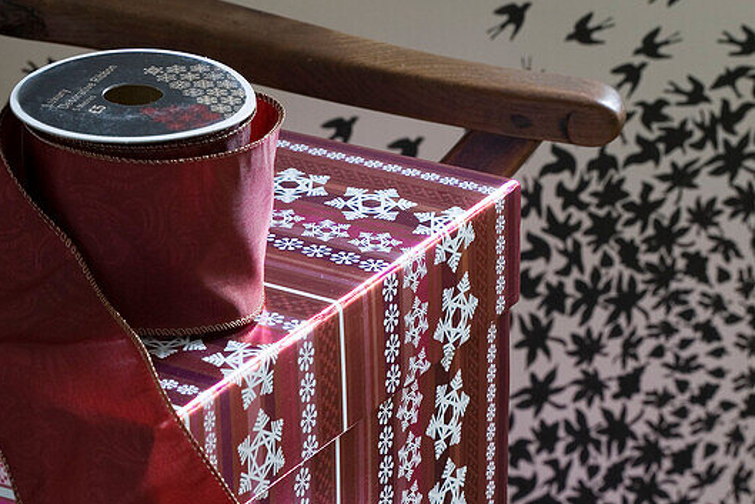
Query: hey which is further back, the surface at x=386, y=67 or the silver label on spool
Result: surface at x=386, y=67
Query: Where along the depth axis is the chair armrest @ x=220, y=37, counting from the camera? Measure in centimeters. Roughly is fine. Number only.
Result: 106
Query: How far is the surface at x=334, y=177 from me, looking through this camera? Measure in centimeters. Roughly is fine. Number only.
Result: 102
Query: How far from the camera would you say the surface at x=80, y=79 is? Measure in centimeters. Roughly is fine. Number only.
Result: 92
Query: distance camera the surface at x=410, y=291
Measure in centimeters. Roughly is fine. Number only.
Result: 95
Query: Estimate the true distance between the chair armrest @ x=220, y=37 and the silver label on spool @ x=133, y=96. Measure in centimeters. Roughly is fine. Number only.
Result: 16
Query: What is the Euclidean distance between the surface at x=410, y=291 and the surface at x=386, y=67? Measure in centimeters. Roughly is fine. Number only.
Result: 13
